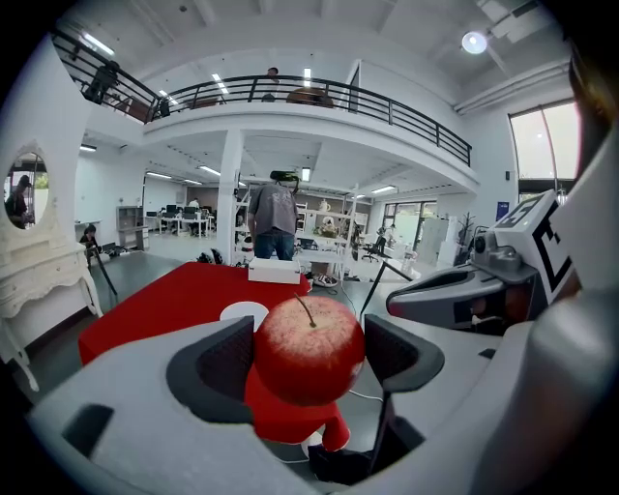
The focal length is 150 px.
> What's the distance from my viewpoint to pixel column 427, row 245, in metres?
around 3.572 m
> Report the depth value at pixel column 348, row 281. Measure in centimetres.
around 260.2 cm
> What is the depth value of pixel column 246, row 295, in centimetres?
around 54.4 cm
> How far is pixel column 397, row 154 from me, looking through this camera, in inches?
around 81.6 in
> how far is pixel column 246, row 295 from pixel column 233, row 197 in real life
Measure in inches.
around 83.2 in
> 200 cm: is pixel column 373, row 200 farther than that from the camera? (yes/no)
yes
